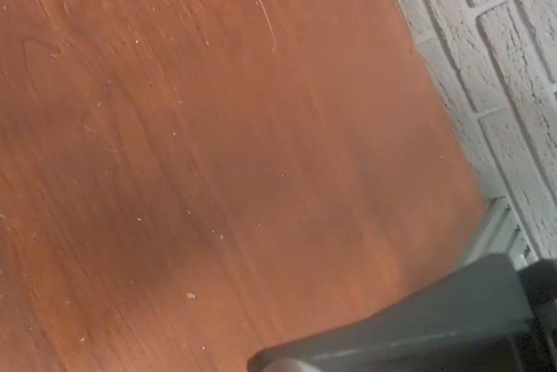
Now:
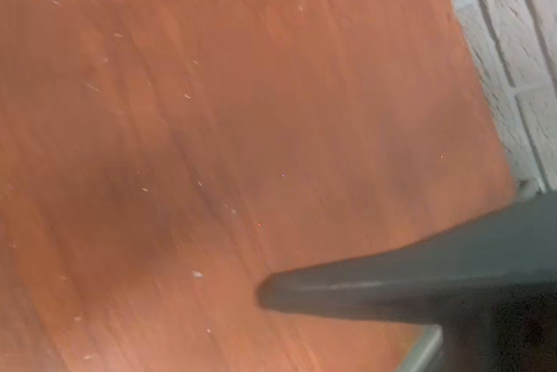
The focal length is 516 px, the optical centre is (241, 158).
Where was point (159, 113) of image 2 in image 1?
[149, 149]
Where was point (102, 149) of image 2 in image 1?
[99, 184]
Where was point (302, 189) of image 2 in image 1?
[283, 214]
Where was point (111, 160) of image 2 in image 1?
[108, 194]
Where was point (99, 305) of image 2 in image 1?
[102, 326]
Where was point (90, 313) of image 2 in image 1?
[93, 334]
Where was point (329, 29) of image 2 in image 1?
[300, 67]
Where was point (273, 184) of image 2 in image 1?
[257, 210]
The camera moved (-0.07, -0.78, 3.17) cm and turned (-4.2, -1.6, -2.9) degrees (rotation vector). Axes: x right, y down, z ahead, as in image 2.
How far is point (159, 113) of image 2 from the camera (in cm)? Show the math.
Same point in image 1: (149, 149)
Lens distortion: small
Without the rotation = (149, 149) rotated by (4.2, 1.6, 2.9) degrees = (165, 107)
Shift in x = 165 - 159 = 6 px, too small to triangulate
Depth by eye: about 30.7 cm
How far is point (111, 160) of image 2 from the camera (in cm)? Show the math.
Same point in image 1: (108, 194)
Lens distortion: small
Without the rotation = (108, 194) rotated by (4.2, 1.6, 2.9) degrees = (123, 150)
Shift in x = 123 - 111 = 12 px
Pixels from centre = 123 - 241 = -118 px
Depth = (focal length * move right - pixels from centre * move ahead) / shift = (516 * (-0.07) - (-118) * 3.17) / 12 = (-36.12 - (-374.06)) / 12 = 337.94 / 12 = 28.2 cm
